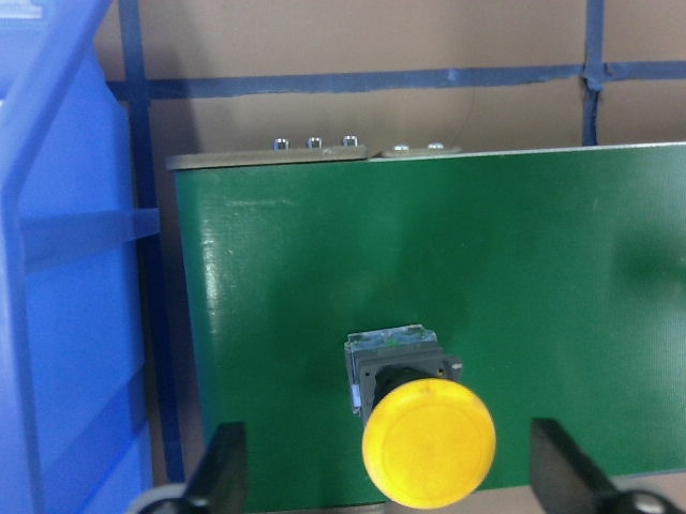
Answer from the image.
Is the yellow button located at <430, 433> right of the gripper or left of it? right
